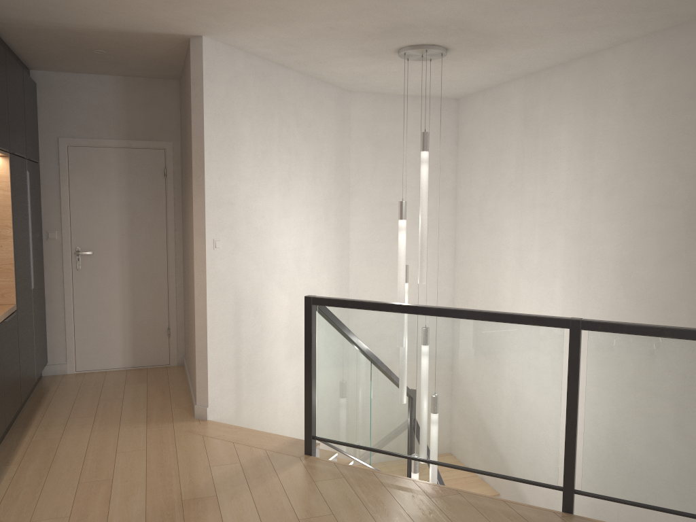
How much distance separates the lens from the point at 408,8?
3.51m

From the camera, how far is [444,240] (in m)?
6.60

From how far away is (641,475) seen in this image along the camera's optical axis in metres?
2.92

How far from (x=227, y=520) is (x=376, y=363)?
116 cm

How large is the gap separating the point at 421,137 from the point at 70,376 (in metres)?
3.76

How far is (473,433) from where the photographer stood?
130 inches

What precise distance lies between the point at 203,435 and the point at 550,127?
3.64 metres

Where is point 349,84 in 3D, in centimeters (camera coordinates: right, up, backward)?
(2, 168, -575)

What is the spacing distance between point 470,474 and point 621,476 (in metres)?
3.56

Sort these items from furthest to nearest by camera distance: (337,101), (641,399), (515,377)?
(337,101), (515,377), (641,399)

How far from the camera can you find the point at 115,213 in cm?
553

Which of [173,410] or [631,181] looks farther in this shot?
[173,410]

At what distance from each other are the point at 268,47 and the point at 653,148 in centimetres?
277

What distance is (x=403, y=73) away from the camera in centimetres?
523

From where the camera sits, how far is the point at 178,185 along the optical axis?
5675 mm

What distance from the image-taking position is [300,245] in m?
5.39

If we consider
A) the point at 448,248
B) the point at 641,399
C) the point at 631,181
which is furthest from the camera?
the point at 448,248

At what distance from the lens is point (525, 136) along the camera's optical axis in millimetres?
5364

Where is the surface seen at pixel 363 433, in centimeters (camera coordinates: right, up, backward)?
(9, -103, -360)

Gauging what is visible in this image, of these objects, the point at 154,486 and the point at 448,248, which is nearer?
the point at 154,486

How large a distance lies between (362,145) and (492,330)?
344cm

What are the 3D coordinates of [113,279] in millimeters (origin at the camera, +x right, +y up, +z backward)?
(-2165, -173, -5572)

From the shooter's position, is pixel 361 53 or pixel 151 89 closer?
pixel 361 53
